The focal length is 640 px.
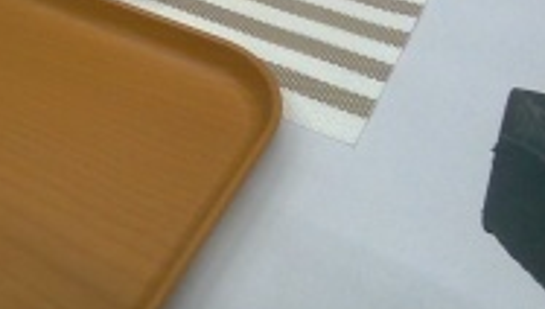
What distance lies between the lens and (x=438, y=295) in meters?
0.194

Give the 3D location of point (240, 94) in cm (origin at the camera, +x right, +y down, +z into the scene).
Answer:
(-1.2, -2.2, 23.1)

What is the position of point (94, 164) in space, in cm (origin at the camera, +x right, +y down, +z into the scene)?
(-5.8, 0.4, 20.3)

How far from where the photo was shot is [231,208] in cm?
20.3

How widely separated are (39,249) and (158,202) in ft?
0.127

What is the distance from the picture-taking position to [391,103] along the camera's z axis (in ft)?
0.802

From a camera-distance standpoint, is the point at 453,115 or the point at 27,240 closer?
the point at 27,240

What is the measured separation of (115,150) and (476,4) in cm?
17.6

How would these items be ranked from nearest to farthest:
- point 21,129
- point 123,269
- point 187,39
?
point 123,269
point 21,129
point 187,39

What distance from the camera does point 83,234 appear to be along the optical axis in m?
0.185

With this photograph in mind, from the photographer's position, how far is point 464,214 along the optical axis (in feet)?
0.705

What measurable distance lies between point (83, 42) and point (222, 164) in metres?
0.081

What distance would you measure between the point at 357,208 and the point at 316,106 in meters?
0.045

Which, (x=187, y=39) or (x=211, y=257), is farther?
(x=187, y=39)

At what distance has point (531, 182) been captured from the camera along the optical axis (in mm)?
89

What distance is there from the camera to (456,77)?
0.258 m

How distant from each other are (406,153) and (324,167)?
0.030m

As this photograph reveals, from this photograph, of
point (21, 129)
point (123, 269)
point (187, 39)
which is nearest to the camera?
point (123, 269)

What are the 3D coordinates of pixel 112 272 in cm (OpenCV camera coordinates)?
(-4.6, 3.4, 17.9)

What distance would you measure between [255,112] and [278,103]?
0.011 m

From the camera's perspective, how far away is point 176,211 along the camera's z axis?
0.196 meters

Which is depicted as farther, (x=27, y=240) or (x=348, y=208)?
(x=348, y=208)

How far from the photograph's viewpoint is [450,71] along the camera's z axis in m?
0.260
